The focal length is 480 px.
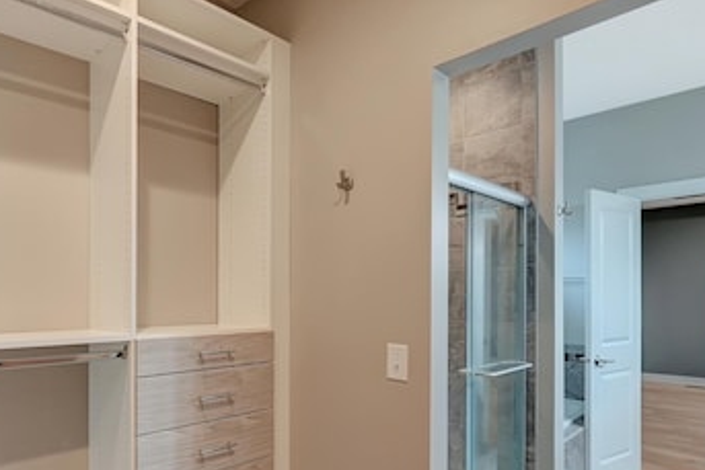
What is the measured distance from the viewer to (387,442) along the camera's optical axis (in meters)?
1.78

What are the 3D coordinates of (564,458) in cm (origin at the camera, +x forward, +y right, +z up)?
(306, 119, -135)

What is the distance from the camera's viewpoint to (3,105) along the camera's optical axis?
153 cm

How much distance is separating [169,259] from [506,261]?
6.35 ft

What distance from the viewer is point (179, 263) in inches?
80.2

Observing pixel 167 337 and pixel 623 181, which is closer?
pixel 167 337

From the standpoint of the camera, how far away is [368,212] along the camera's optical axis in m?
1.93

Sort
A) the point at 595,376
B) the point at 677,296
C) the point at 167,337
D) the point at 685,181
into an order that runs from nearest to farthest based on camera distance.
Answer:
the point at 167,337, the point at 595,376, the point at 685,181, the point at 677,296

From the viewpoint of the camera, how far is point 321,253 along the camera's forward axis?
6.74 ft

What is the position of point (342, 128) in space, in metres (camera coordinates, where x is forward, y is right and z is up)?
(2.05, -0.08, 0.41)

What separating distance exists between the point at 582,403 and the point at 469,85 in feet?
7.48

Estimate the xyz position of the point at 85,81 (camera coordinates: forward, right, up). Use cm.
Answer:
(177, -104, 60)

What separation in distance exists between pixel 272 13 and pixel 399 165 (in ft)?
3.53

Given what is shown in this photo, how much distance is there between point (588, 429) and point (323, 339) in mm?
2486

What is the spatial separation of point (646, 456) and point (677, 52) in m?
3.30

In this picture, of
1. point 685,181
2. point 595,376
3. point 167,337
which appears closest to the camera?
point 167,337

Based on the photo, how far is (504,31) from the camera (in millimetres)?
1705

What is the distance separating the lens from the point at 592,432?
3626mm

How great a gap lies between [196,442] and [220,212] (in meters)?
1.07

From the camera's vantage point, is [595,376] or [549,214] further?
[595,376]

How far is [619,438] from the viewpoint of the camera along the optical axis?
153 inches

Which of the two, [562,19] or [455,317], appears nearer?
[562,19]

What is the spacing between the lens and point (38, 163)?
160cm
